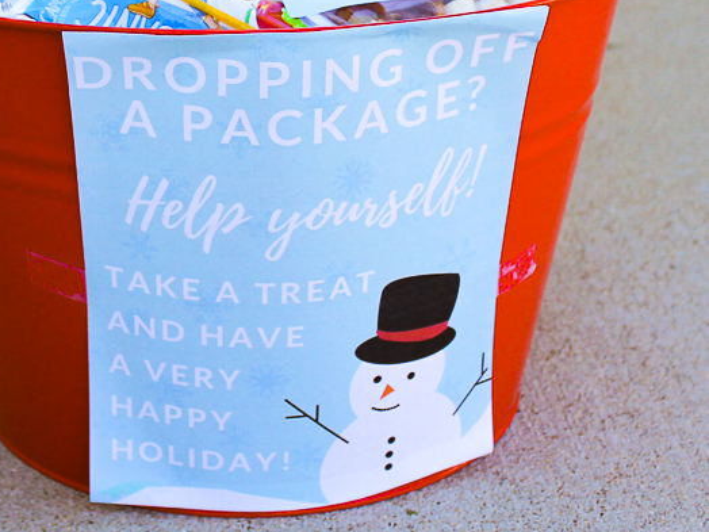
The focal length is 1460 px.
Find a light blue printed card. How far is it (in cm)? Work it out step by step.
Pixel: (294, 255)
Endpoints: (192, 506), (383, 27)
Size in the image = √((383 − 192)² + (506 − 27)²) = 516 px
Real size ≈ 23.8 cm
Distance = focal length × real size / size in the image = 1460 × 23.8 / 516 = 67.3 cm
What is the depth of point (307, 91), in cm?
62.8
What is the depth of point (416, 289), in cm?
69.0
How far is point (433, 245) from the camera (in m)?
0.68
